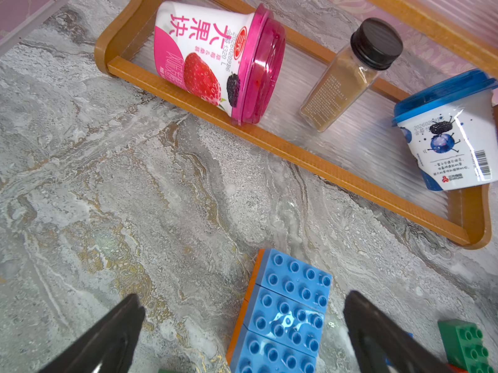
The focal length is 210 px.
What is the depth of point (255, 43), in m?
0.166
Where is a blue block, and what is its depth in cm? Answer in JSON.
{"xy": [287, 275], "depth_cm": 18.6}
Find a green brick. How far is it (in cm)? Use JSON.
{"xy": [467, 354], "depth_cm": 22.6}
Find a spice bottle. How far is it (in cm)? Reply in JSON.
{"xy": [374, 49], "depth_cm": 17.3}
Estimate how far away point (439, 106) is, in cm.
23.4
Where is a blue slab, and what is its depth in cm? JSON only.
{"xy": [260, 355], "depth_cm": 16.2}
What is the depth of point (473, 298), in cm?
27.1
